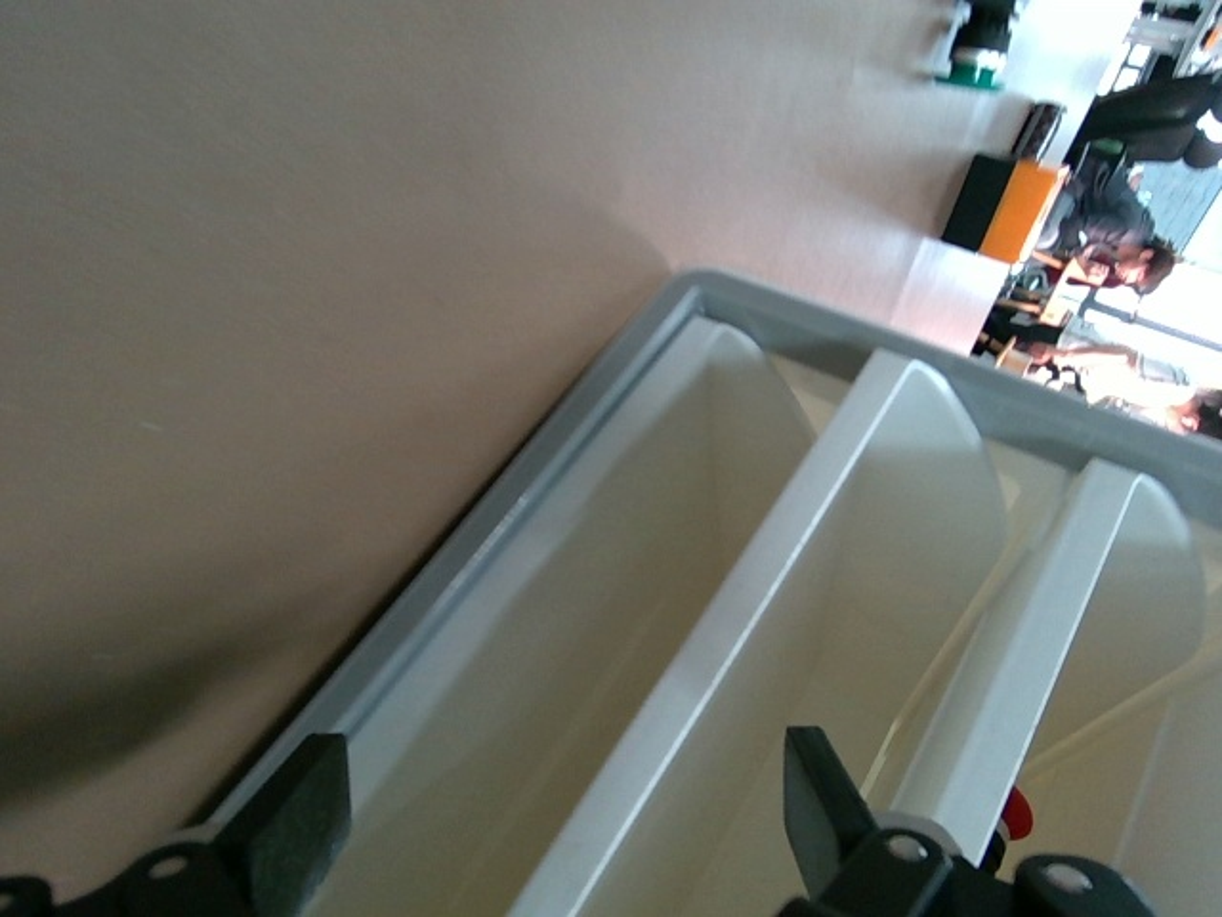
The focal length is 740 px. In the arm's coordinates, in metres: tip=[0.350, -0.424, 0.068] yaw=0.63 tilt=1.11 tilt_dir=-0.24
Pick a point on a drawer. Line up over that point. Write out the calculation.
Drawer: pixel (575, 648)
Going straight down, the gripper lands at: (570, 746)
Gap right in the picture ≈ 0.038 m
Gap up in the picture ≈ -0.048 m, after correcting for the viewing angle (in raw pixels, the point is above the landing spot)
Picture right, in the arm's axes = (cos(yaw), sin(yaw)) = (cos(0.63), sin(0.63)) = (0.808, 0.589)
Picture up, in the arm's axes = (-sin(yaw), cos(yaw)) = (-0.589, 0.808)
Move = gap right × picture right + gap up × picture up = 0.038 × (0.808, 0.589) + (-0.048) × (-0.589, 0.808) = (0.059, -0.016) m
Target = tip + move = (0.350, -0.424) + (0.059, -0.016) = (0.409, -0.440) m
Length of the move = √(0.059² + (-0.016)²) = 0.061 m
Already lined up (within 0.02 m)? 0.061 ≥ 0.02, so no
